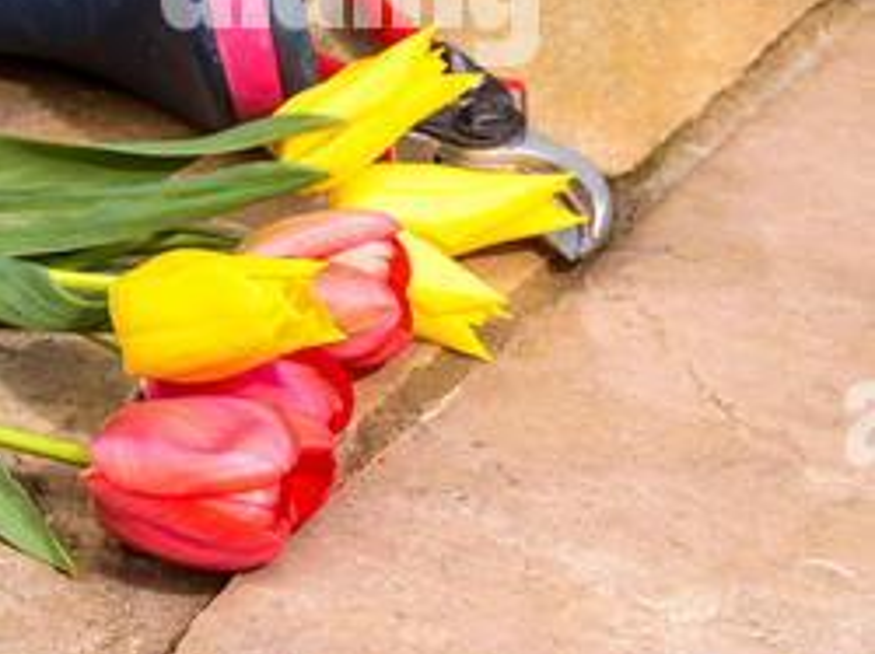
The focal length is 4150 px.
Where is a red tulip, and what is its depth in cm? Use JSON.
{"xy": [211, 477], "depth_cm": 113.1}
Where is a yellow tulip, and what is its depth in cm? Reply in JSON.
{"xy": [460, 204], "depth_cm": 125.1}
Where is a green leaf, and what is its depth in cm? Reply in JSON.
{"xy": [89, 159], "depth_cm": 125.6}
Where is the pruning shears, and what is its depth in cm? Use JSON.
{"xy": [484, 124], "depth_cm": 132.7}
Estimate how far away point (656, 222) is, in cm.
134.1
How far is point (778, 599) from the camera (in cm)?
117.8
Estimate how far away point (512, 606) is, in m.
1.176
